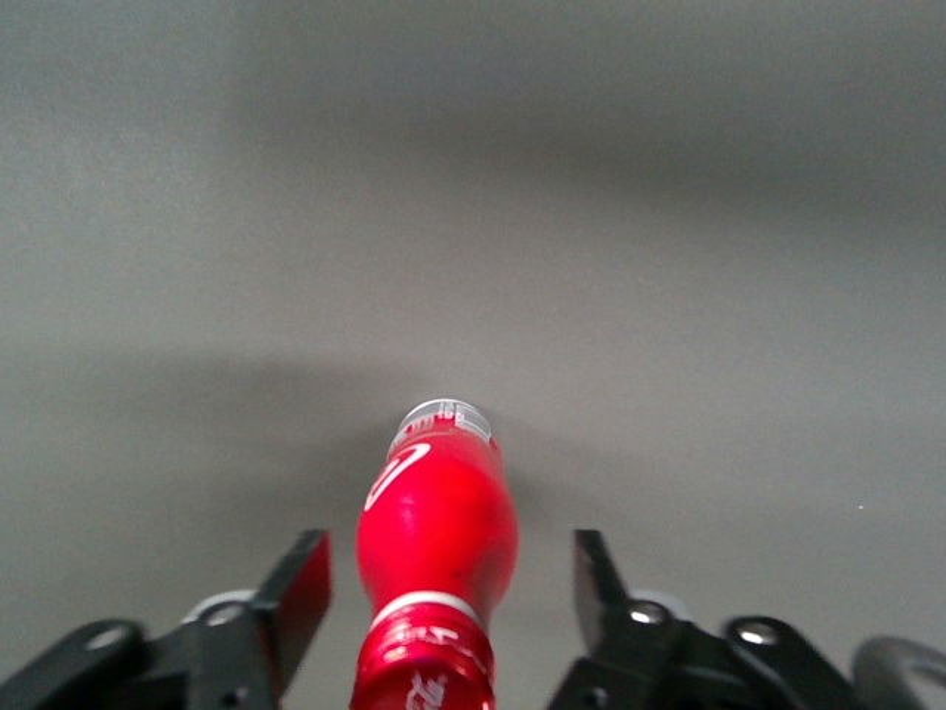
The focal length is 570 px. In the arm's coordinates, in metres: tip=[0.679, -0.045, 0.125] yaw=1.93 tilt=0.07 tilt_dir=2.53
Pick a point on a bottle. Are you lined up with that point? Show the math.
Bottle: at (438, 533)
Where the gripper would land: (443, 551)
Error right in the picture ~ -0.001 m
Error up in the picture ~ 0.009 m
Picture right, in the arm's axes = (cos(yaw), sin(yaw)) = (cos(1.93), sin(1.93)) = (-0.352, 0.936)
Picture up, in the arm's axes = (-sin(yaw), cos(yaw)) = (-0.936, -0.352)
Move = error right * picture right + error up * picture up = -0.001 * (-0.352, 0.936) + 0.009 * (-0.936, -0.352) = (-0.008, -0.004) m
Target = tip + move = (0.679, -0.045) + (-0.008, -0.004) = (0.671, -0.049) m
Distance to move = sqrt((-0.008)**2 + (-0.004)**2) = 0.009 m
Lined up (within 0.02 m)? 0.009 < 0.02, so yes
